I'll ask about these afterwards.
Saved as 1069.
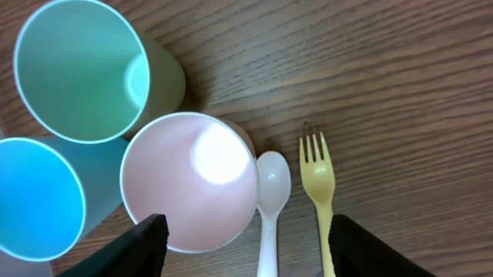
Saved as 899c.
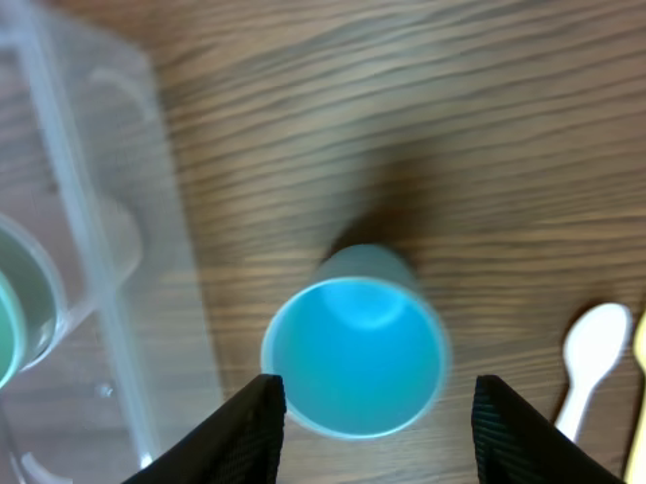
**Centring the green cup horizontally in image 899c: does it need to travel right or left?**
right

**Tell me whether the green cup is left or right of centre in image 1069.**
left

